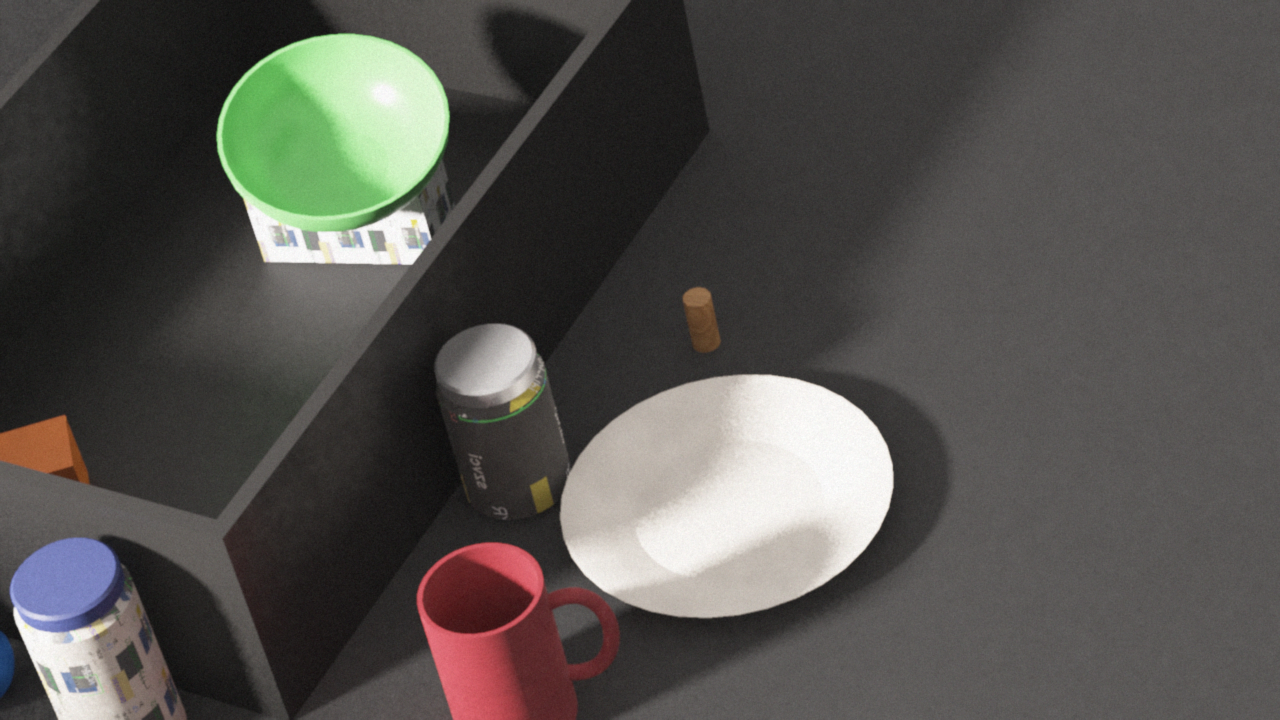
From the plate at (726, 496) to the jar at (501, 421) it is 0.5 ft.
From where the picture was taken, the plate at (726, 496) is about 7.2 ft away.
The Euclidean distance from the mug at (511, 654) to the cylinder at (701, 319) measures 1.2 ft.
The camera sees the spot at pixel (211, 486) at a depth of 7.5 ft.
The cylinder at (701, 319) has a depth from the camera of 7.5 ft.
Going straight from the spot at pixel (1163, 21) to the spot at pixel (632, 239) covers 1.4 ft.
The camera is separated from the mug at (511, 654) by 6.6 ft.
